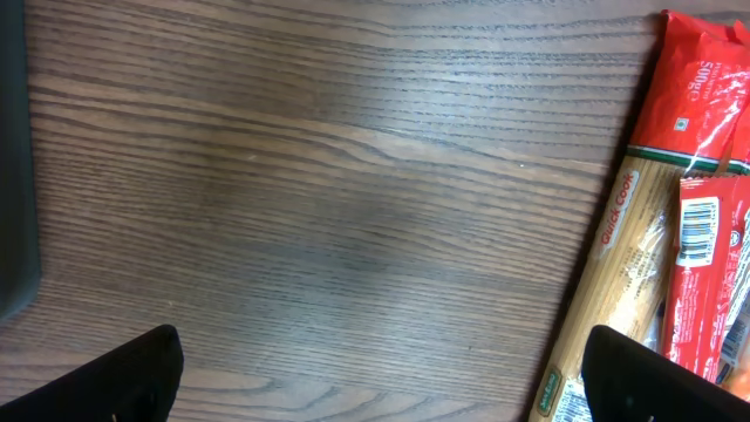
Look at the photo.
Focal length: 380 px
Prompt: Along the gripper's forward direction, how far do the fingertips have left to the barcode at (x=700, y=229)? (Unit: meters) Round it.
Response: 0.08

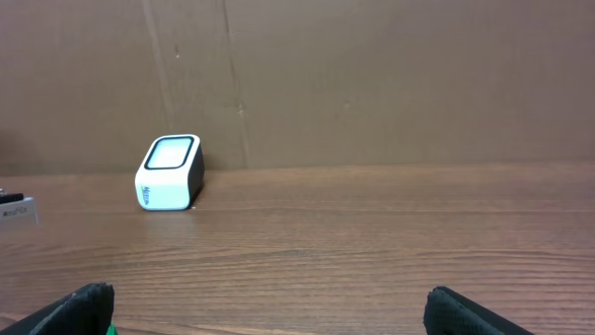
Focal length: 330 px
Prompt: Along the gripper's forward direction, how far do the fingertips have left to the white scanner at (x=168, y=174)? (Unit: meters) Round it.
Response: 0.40

